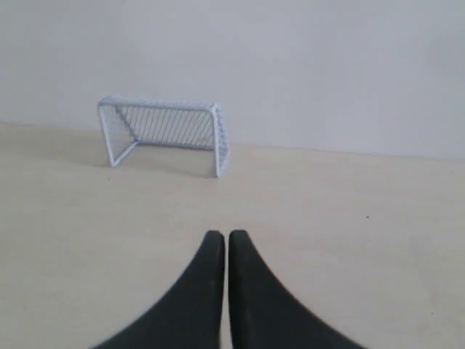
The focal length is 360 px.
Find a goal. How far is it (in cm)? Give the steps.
Pixel: (131, 123)
Edge pixels: (102, 131), (227, 141)
Span in pixels = √((227 − 102)² + (141 − 131)²) = 125 px
Actual span ≈ 21.7 cm
Depth = focal length × actual span / span in pixels = 360 × 21.7 / 125 = 62.5 cm
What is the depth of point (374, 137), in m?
0.64
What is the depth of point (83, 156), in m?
0.70
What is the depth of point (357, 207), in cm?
52.8
